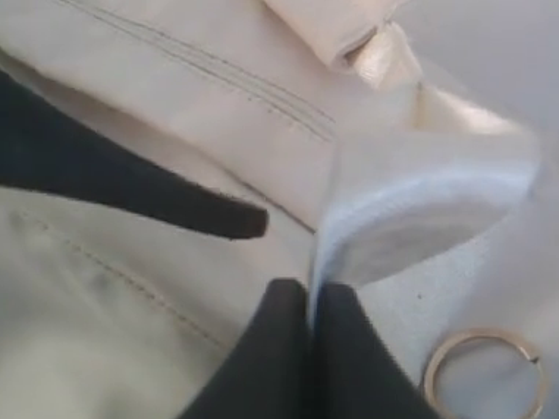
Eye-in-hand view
How far from the camera would you say the surface at (539, 56) is? No need to be exact. 304 mm.
How far away from the viewer does the surface at (236, 416) sit? No need to be exact. 80 mm.
Distance of the surface at (486, 54) from the lens? No need to be exact. 312 mm.
What's the spatial distance between the surface at (236, 416) and the surface at (462, 71)? No need to be exact. 265 mm.
Work out how far the surface at (283, 372) is from the camera's viewpoint. No need to be exact. 89 mm.
